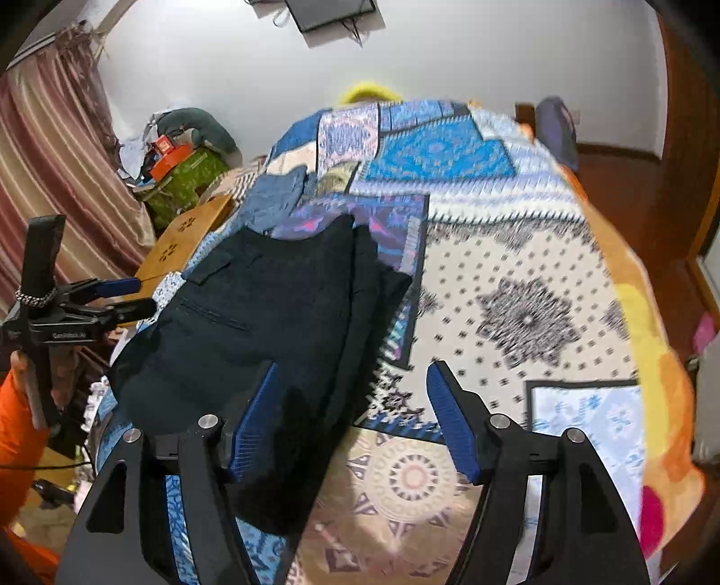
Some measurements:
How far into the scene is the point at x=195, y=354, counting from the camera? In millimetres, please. 194 millimetres
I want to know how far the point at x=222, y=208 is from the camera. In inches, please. 31 inches
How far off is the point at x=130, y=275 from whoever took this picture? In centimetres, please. 128 centimetres
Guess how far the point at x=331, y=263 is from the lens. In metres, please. 0.22 metres
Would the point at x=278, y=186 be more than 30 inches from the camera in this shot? no
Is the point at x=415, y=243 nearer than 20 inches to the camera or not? yes
